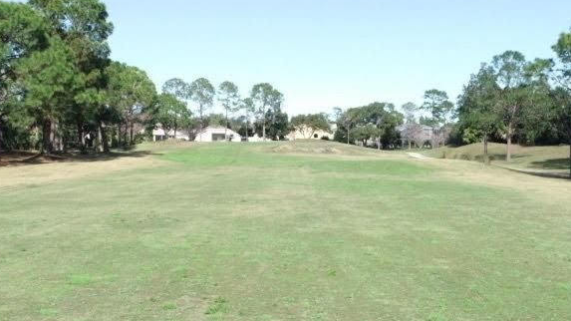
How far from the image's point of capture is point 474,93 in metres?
76.2

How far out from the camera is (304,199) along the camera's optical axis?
746 inches

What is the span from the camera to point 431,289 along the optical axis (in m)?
7.93

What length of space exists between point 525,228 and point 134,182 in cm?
1734

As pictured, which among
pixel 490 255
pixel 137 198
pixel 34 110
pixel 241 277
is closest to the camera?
pixel 241 277

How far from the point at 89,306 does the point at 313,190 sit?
15.4 metres

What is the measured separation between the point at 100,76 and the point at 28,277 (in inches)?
1522

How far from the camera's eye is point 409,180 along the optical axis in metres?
27.3

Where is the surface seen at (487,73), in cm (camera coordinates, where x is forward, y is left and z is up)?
(6254, -2167, 931)

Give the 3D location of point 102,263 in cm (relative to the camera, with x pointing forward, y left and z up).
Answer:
(937, 294, -166)

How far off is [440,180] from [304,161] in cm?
1594

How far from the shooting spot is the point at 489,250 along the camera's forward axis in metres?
10.7

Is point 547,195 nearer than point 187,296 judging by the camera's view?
No

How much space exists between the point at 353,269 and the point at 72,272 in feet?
14.0

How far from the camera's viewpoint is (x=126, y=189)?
22399 millimetres

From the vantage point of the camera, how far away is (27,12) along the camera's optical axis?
119 feet

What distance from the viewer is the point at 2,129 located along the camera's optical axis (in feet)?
181

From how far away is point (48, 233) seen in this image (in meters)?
12.2

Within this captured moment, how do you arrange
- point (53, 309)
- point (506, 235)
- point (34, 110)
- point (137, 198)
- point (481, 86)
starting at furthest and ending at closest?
1. point (481, 86)
2. point (34, 110)
3. point (137, 198)
4. point (506, 235)
5. point (53, 309)

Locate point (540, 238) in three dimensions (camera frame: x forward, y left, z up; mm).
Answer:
(12100, -5354, -1645)

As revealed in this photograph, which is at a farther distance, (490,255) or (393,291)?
(490,255)

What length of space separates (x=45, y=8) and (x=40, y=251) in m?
37.8

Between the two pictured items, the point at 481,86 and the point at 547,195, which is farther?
the point at 481,86
